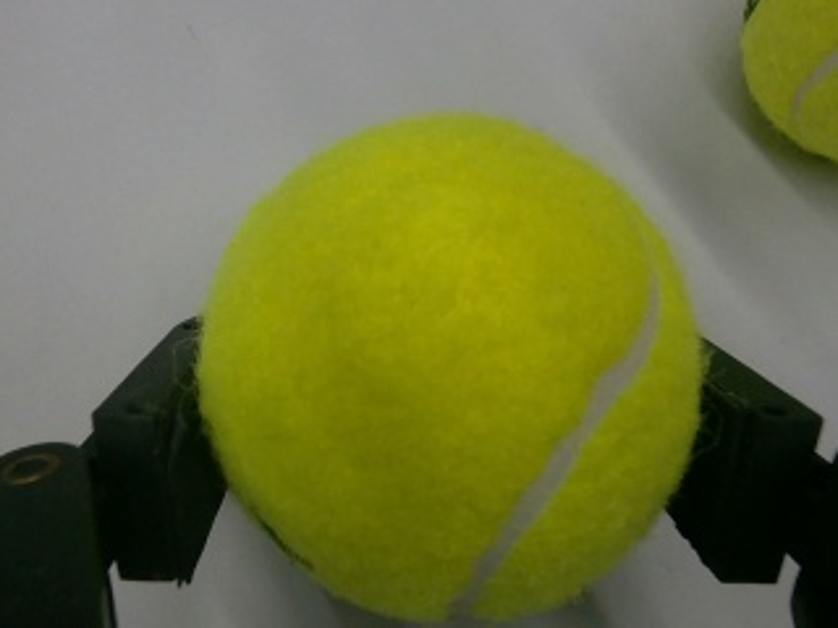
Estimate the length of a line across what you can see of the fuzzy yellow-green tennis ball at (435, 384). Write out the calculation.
Actual size ≈ 5.6 cm
Opposite edges: (273, 536), (631, 202)
Size in pixels = √((631 − 273)² + (536 − 202)²) = 490 px
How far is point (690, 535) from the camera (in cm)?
7.8
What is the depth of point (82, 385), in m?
0.118
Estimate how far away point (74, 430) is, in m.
0.116
